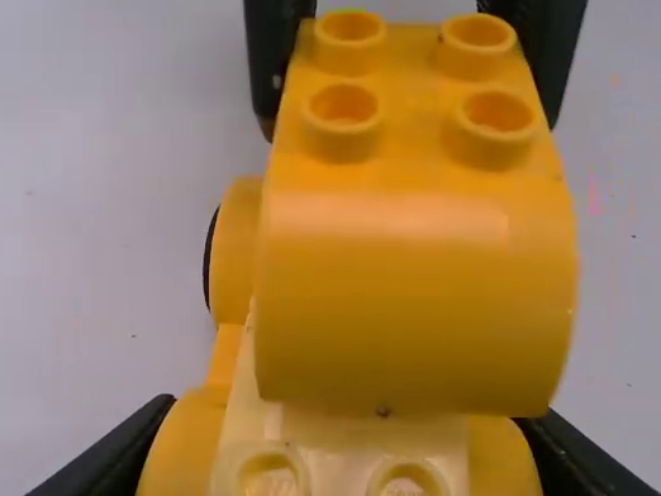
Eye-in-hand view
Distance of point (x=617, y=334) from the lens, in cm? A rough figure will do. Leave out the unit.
11
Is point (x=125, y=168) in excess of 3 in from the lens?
Yep.
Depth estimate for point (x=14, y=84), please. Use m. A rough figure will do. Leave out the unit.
0.17
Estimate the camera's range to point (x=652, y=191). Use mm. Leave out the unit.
135
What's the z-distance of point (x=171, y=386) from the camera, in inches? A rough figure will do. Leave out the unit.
4
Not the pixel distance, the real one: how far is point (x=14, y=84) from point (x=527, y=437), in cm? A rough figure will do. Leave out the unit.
19
